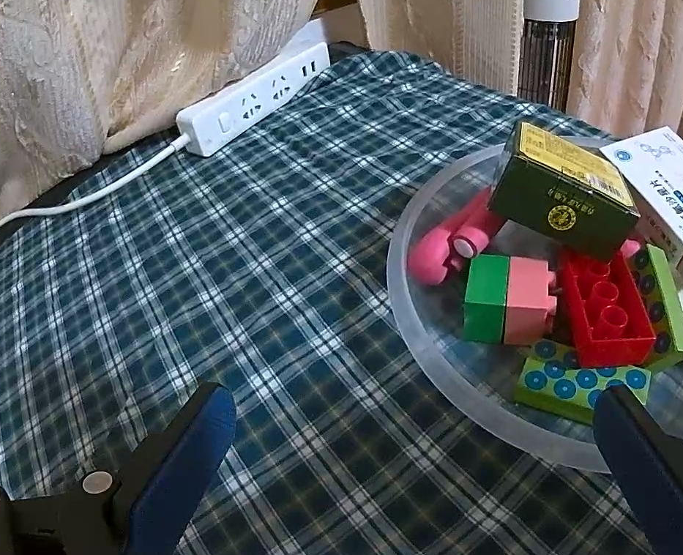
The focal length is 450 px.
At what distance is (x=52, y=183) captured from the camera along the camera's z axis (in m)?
0.40

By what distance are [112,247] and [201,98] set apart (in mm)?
158

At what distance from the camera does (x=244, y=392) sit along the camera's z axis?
225mm

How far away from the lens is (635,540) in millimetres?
134

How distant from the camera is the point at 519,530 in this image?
0.504 feet

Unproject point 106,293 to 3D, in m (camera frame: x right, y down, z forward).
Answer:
(-0.171, 0.013, 0.296)

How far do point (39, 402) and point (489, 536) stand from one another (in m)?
0.27

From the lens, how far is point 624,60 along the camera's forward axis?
912 mm

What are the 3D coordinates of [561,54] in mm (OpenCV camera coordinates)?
(310, -325, 538)

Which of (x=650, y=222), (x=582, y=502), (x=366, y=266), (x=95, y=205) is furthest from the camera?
(x=95, y=205)

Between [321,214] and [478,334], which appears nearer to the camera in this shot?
[478,334]

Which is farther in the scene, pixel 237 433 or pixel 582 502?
pixel 237 433

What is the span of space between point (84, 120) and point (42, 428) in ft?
0.92

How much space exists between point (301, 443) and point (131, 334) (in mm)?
138

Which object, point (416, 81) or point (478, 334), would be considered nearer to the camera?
point (478, 334)

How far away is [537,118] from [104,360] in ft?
1.26

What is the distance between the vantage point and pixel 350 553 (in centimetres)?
16.2

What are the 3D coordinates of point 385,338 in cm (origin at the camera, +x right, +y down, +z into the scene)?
(2.2, 3.2, 23.1)

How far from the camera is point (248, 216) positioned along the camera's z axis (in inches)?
12.70

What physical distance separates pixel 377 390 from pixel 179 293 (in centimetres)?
14.7

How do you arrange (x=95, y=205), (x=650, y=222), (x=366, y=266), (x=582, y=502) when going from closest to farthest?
(x=582, y=502)
(x=650, y=222)
(x=366, y=266)
(x=95, y=205)

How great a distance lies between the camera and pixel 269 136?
1.308 ft

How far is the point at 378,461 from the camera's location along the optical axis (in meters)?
0.19
